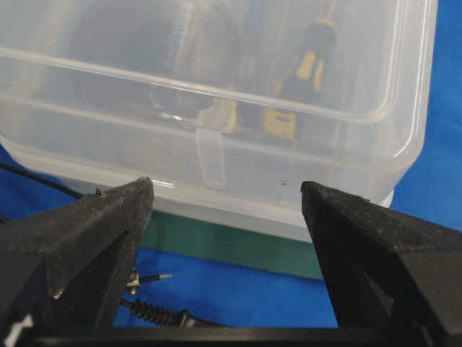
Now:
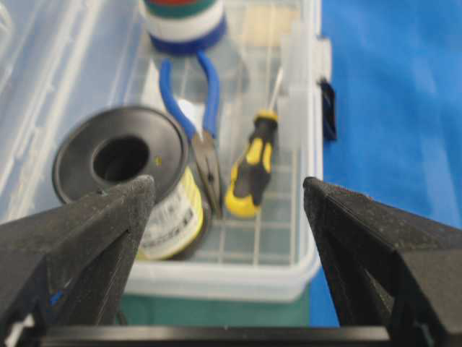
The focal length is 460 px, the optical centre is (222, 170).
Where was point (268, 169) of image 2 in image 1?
[318, 88]
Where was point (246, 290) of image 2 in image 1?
[277, 226]
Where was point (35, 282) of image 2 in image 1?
on the gripper
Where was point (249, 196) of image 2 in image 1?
[293, 119]
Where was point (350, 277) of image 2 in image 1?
on the gripper
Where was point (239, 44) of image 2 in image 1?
out of view
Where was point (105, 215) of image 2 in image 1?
on the gripper
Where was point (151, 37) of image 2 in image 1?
out of view
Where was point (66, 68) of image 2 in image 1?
out of view
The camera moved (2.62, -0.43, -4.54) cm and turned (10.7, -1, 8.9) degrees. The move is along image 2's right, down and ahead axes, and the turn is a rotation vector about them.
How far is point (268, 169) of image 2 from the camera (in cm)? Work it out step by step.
Match in image 1: (318, 88)
Lens distortion: small
Without the rotation = (318, 88) rotated by (-10.7, 1, -8.9) degrees = (318, 160)
Shift in x = 318 − 268 = 50 px
Pixels from centre = 318 − 222 = 96 px
Depth = (focal length × move right − pixels from centre × move ahead) / shift = (460 × 2.62 − 96 × (-4.54)) / 50 = (1205.2 − (-435.84)) / 50 = 1641.04 / 50 = 32.8 cm
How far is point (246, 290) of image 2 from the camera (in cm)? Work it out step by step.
Match in image 1: (277, 226)
Lens distortion: small
Without the rotation = (277, 226) rotated by (-10.7, 1, -8.9) degrees = (303, 306)
Shift in x = 303 − 246 = 57 px
Pixels from centre = 303 − 222 = 81 px
Depth = (focal length × move right − pixels from centre × move ahead) / shift = (460 × 2.62 − 81 × (-4.54)) / 57 = (1205.2 − (-367.74)) / 57 = 1572.94 / 57 = 27.6 cm
